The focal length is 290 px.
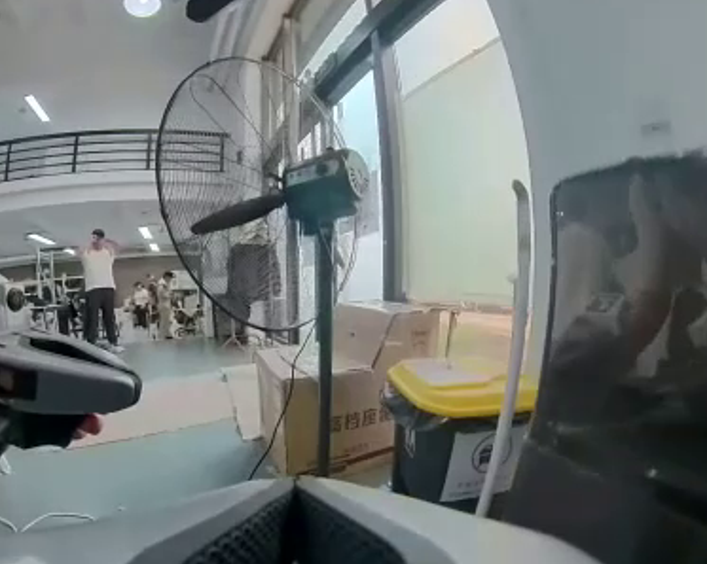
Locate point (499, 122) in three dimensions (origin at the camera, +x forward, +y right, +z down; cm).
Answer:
(115.1, 62.4, -68.2)

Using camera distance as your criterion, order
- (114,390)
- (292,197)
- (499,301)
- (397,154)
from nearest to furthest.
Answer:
(114,390), (292,197), (499,301), (397,154)

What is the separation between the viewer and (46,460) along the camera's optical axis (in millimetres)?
670

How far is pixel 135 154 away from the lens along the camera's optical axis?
342.2cm

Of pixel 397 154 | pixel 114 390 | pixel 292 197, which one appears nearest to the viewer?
pixel 114 390

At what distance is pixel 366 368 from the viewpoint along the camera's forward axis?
1.044m

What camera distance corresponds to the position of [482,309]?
3.783 ft

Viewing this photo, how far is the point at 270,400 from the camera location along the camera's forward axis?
104.5cm

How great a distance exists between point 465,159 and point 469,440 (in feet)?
3.914

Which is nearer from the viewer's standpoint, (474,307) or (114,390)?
(114,390)

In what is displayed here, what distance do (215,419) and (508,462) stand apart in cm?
145.9

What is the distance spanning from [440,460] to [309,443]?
511 mm

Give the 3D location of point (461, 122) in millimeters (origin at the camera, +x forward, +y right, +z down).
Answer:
(1322, 522, -762)

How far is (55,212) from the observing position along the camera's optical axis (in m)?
2.968

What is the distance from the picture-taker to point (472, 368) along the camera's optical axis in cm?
79.4

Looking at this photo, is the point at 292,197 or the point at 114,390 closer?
the point at 114,390

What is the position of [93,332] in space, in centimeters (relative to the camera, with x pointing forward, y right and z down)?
(248.9, -301.4, 46.7)

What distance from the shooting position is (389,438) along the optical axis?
1.095m

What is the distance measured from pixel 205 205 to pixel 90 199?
4265 mm

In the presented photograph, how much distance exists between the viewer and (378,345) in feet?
3.584

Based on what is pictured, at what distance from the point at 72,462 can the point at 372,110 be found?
8.637ft

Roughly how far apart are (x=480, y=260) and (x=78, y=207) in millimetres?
4939

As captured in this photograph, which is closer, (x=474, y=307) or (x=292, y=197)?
(x=292, y=197)
